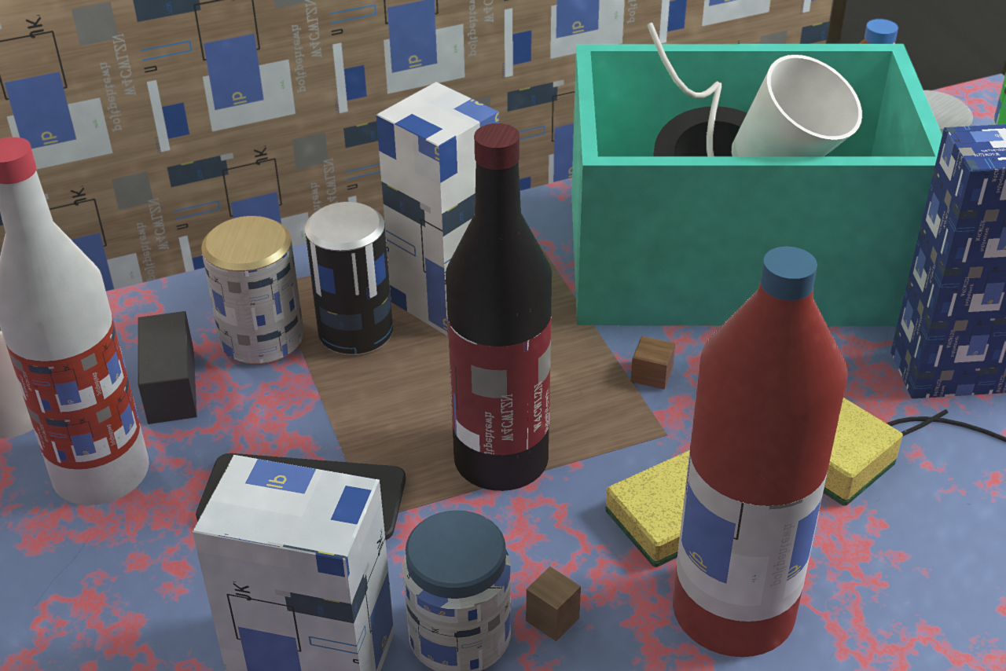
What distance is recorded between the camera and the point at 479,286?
93.4 cm

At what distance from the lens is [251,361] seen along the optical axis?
1.164m

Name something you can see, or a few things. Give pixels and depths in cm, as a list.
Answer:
- box (167, 368): 110.3 cm
- bottle (64, 346): 94.8 cm

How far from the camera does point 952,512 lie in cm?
103.7

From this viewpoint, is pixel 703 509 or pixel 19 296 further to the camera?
pixel 19 296

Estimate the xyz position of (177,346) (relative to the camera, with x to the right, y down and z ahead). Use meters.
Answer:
(-0.270, 0.009, 1.123)

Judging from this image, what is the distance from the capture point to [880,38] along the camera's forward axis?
1.325 metres

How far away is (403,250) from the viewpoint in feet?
3.861

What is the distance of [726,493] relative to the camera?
0.841m

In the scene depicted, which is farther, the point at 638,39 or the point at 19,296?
the point at 638,39

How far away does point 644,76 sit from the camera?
4.117 ft

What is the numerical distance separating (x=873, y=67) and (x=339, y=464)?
0.611 metres

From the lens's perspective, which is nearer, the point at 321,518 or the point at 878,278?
the point at 321,518

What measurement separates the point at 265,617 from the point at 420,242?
1.304ft

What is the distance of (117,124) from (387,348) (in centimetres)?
54.5

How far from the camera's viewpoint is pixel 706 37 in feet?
5.856

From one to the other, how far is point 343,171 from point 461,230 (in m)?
0.586

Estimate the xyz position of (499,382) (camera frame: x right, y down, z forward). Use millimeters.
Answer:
(-3, 34, 982)
